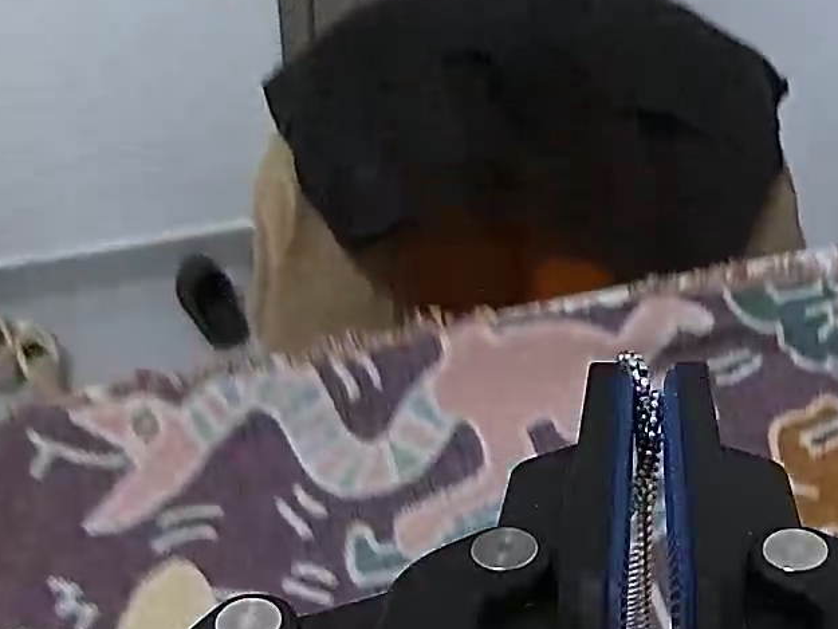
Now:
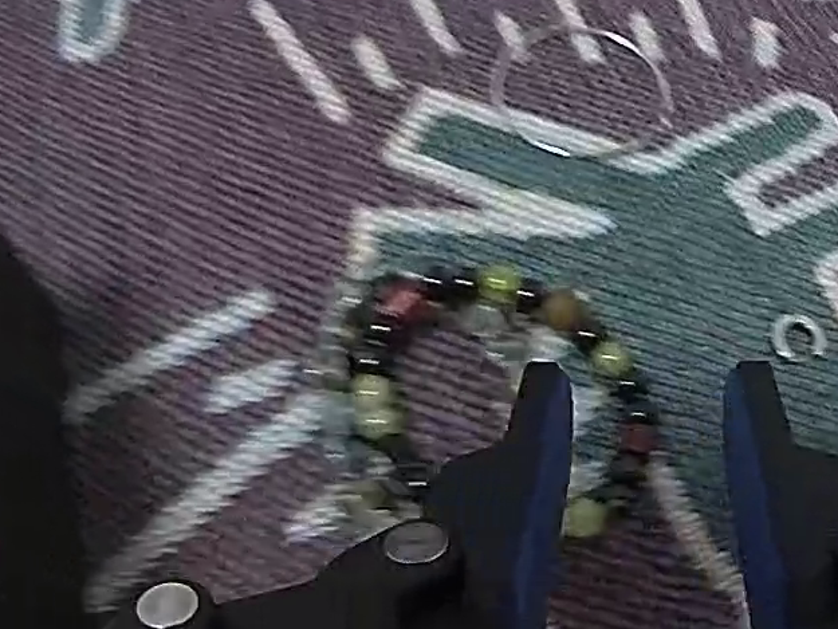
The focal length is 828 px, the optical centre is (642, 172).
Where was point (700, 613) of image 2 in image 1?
out of view
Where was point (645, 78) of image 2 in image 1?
out of view
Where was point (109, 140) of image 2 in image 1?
out of view
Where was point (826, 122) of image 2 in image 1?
out of view
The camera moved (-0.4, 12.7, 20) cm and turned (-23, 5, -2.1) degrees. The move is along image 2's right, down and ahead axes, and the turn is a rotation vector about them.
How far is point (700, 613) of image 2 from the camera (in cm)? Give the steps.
Match in image 1: out of view, so can't triangulate
Estimated depth ≈ 15.3 cm
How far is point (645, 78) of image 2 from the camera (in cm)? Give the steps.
Match in image 1: out of view, so can't triangulate
Estimated depth ≈ 24.3 cm
